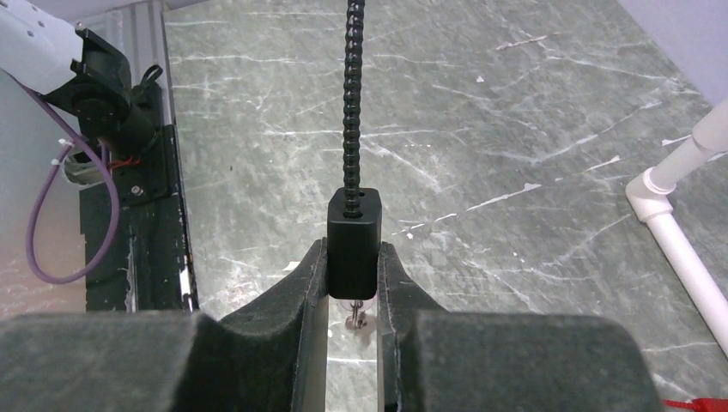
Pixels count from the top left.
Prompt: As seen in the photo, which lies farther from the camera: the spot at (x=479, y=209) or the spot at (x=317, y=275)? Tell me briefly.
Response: I'd go with the spot at (x=479, y=209).

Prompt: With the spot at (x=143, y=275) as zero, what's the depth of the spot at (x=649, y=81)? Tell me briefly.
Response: By about 82 millimetres.

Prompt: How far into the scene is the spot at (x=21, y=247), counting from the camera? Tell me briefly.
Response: Depth: 459 millimetres.

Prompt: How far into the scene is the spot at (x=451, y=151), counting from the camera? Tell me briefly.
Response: I'd say 488 millimetres.

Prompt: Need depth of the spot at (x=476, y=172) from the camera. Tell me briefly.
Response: That's 473 millimetres.

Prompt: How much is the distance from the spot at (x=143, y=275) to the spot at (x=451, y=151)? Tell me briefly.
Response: It's about 408 millimetres.

